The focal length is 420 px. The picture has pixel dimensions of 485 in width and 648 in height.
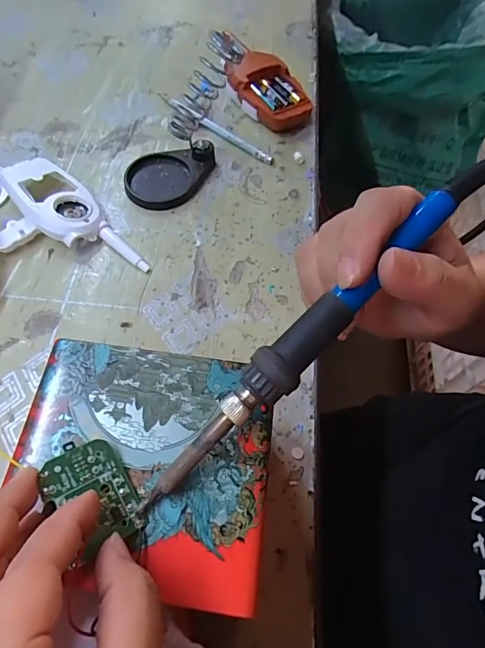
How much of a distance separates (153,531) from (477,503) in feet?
0.735

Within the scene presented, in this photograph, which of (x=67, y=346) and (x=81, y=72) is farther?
(x=81, y=72)

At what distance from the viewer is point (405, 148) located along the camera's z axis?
0.761 metres

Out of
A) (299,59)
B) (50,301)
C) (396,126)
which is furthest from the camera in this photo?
(396,126)

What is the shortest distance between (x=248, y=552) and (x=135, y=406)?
0.266 feet

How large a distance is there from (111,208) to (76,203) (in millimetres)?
32

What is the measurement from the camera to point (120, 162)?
1.367 ft

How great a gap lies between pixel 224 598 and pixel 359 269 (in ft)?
0.461

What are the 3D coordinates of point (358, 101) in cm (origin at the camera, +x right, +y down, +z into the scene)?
(18.5, -36.3, 69.7)

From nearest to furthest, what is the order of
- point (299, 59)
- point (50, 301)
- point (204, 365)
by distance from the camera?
point (204, 365) < point (50, 301) < point (299, 59)

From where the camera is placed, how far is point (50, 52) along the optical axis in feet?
1.689

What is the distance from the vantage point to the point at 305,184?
416mm

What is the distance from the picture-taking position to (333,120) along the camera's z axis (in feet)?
2.381

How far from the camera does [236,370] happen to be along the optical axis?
21.5cm

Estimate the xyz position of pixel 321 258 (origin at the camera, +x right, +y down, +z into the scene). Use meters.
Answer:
(0.035, -0.031, 0.197)

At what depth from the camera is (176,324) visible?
1.090ft

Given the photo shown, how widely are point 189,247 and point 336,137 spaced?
1.643ft

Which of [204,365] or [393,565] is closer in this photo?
[204,365]

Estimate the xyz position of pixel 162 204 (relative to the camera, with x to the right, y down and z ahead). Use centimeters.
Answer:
(-7.7, -11.2, 38.9)

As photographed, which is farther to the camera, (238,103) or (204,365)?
(238,103)

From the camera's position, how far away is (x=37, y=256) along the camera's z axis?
0.358 m

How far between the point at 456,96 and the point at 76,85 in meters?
0.564

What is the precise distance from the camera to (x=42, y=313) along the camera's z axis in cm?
33.0
